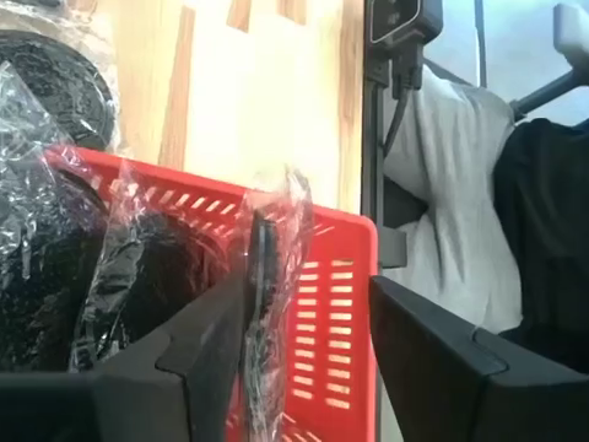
How far to the side of the end effector does the red tray at (328, 276) lie?
Answer:
Right 1.9 centimeters.
How far off is the wrapped packet at (266, 295) from the hand's fingertips?
Answer:
1.3 centimeters.
How much farther forward along the approach axis is the red tray at (328, 276) than the fingertips?
Answer:
10.0 centimeters.
